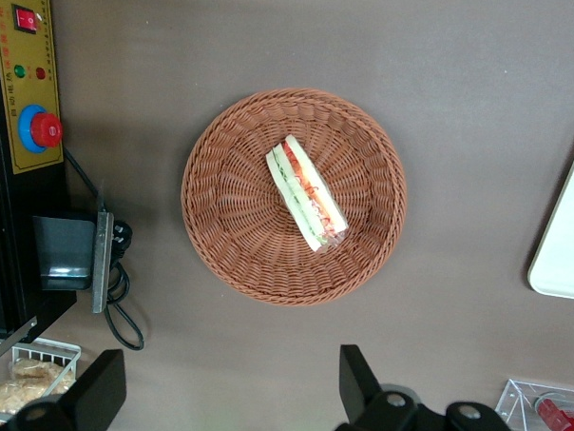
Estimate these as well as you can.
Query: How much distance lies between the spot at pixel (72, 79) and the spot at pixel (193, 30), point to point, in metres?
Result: Around 0.180 metres.
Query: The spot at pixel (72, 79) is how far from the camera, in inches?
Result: The spot at pixel (72, 79) sits about 19.7 inches away.
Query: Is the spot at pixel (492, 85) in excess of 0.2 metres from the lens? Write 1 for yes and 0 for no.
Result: 1
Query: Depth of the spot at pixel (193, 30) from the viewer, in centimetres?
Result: 47.7 centimetres.
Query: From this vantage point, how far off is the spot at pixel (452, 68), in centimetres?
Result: It's 47.8 centimetres away.
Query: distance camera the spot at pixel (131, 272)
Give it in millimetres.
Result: Roughly 583 millimetres from the viewpoint.
